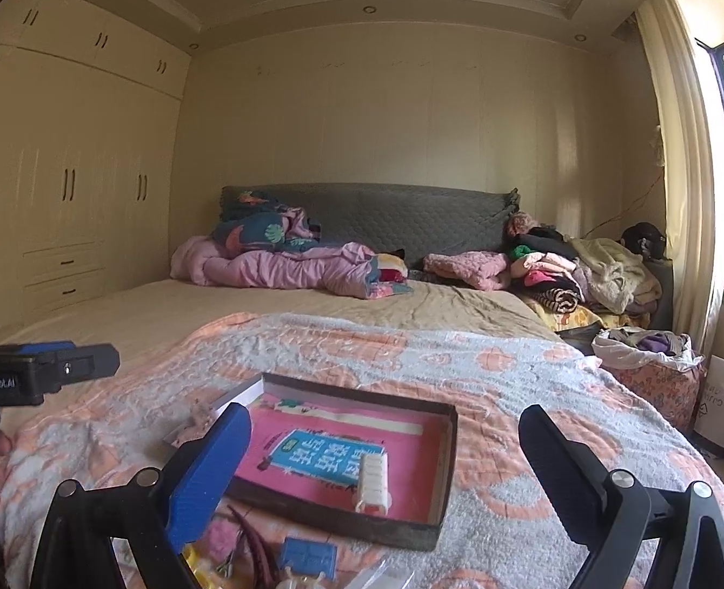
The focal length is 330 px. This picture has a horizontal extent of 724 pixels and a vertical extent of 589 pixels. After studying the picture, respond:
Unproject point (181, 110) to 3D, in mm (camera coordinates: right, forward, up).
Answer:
(-1766, 2504, 1795)

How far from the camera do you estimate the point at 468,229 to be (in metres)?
2.046

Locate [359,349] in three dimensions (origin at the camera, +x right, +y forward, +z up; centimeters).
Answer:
(-0.5, 72.9, -12.1)

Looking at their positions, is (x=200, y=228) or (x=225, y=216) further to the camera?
(x=200, y=228)

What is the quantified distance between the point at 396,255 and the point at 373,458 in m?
1.890

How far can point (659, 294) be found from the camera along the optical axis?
1.230m

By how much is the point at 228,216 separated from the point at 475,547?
6.454ft

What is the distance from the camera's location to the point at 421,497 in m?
0.287

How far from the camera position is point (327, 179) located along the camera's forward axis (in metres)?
2.384

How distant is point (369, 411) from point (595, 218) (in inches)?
97.48

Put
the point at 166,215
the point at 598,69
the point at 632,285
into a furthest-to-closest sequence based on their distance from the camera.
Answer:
the point at 166,215
the point at 598,69
the point at 632,285

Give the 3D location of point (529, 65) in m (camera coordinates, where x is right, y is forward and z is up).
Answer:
(1.262, 1.912, 1.839)

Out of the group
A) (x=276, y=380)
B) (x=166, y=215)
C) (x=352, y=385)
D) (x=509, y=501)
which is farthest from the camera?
(x=166, y=215)

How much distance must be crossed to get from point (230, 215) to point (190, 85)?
6.376 ft

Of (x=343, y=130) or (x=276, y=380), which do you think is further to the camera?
(x=343, y=130)

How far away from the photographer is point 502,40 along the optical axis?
1907 mm

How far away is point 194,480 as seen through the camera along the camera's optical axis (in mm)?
67

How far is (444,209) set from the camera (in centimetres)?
209.1

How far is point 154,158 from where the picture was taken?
93.01 inches

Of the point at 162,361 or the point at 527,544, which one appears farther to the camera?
the point at 162,361

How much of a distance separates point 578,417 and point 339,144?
237.7cm

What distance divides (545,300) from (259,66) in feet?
9.351

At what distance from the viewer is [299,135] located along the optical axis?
2.363m
